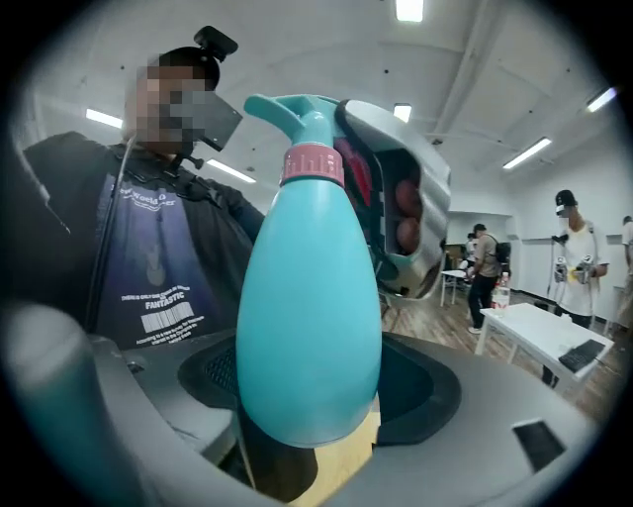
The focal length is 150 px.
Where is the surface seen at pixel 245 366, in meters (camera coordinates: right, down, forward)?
(-0.060, 0.103, 0.109)

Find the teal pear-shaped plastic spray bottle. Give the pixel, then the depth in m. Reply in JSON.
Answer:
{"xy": [309, 297], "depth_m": 0.109}

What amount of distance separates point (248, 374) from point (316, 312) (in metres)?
0.093

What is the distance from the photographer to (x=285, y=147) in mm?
3634

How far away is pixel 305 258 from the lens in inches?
4.41

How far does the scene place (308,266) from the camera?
11.1 cm

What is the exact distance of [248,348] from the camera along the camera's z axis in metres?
0.109

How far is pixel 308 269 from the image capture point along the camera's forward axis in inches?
4.38

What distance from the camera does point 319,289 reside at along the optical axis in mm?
110

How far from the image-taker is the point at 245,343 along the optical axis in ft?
0.362

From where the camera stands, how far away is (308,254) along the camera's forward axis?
11.2 cm

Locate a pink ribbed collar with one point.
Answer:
(313, 164)

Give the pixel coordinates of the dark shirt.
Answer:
(158, 267)

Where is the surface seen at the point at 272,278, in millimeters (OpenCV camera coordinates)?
(-31, 20, 114)
